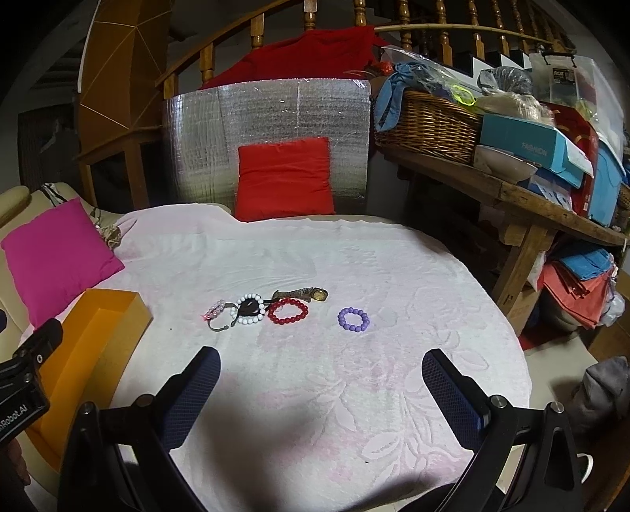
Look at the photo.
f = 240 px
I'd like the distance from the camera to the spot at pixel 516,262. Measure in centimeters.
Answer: 49.6
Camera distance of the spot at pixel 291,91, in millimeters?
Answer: 928
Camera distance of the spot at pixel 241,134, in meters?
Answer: 1.018
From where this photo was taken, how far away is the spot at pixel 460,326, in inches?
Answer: 14.9
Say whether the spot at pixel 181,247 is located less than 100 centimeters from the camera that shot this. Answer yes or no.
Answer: Yes.
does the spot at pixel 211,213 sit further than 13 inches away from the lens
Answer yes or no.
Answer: Yes.
